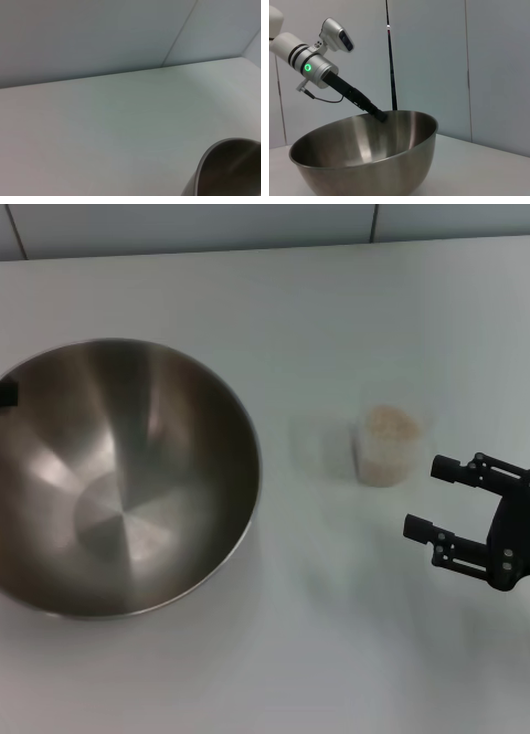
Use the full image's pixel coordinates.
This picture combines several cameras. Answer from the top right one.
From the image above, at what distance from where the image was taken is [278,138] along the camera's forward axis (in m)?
0.79

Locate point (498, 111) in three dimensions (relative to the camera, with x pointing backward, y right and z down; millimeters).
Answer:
(-622, 242, 34)

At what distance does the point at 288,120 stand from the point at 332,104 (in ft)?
0.50

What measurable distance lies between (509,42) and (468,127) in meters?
0.26

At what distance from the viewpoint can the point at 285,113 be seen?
798 mm

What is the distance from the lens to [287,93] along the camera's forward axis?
0.80 metres

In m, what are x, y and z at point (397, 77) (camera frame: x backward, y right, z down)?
(-0.988, -0.020, -0.083)

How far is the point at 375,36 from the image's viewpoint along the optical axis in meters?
0.95

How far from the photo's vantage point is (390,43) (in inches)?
38.82

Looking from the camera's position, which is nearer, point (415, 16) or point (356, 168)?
point (356, 168)

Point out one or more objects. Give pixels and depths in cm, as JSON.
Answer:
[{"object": "bowl", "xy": [370, 157], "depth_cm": 49.1}]

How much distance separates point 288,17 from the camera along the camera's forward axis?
0.78 meters

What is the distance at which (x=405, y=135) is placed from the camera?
1.608ft

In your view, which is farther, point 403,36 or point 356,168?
point 403,36

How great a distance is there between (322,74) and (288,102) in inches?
16.39

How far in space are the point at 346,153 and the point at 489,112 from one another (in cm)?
38.0

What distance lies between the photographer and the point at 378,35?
956 mm

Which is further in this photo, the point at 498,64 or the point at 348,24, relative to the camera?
the point at 348,24
